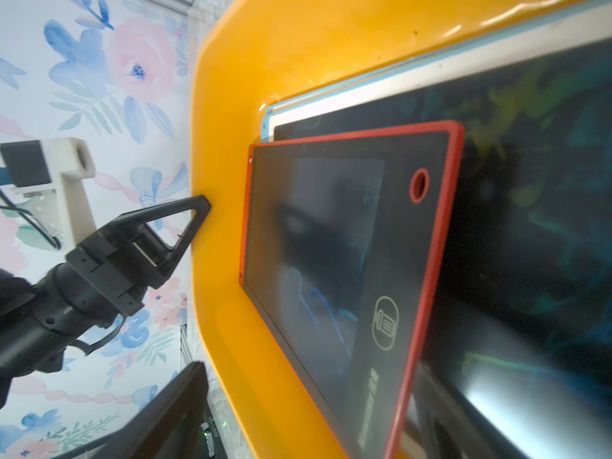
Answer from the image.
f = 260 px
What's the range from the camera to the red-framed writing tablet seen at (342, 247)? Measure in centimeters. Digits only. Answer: 14
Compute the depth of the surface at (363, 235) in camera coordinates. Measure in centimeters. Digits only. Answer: 13
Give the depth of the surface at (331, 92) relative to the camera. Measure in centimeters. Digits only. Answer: 18
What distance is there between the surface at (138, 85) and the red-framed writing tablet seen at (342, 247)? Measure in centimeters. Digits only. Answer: 66
